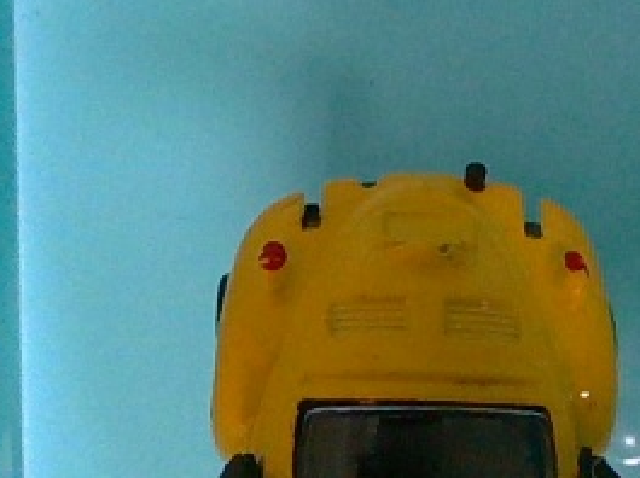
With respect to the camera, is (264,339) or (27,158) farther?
(27,158)

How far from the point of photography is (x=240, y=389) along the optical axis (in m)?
0.102

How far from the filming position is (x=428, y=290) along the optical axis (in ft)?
0.314

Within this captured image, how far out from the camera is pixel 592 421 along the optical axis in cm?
10.3

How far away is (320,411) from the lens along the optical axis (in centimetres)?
9.0

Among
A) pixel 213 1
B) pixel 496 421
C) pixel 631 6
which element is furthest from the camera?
pixel 213 1

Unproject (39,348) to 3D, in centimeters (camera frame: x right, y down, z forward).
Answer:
(-5.2, 2.1, 17.9)

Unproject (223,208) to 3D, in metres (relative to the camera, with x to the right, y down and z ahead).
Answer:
(-0.016, -0.005, 0.164)

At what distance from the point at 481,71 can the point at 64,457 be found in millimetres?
103

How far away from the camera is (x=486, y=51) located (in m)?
0.146

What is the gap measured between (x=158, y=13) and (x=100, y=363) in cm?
6.3

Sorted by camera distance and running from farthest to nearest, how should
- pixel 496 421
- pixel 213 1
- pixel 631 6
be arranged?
pixel 213 1 > pixel 631 6 > pixel 496 421

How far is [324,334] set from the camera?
9.5cm

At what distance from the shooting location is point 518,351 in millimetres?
94

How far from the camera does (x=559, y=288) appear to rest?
10.5 centimetres

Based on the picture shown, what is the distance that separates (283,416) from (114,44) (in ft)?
0.322

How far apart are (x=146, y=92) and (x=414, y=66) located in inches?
1.89

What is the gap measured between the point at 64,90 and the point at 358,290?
0.317 feet

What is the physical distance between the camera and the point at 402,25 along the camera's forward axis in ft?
0.494

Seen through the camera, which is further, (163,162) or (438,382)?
(163,162)

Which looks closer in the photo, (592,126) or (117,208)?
(592,126)

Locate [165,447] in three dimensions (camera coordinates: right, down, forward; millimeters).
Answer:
(-28, 37, 172)
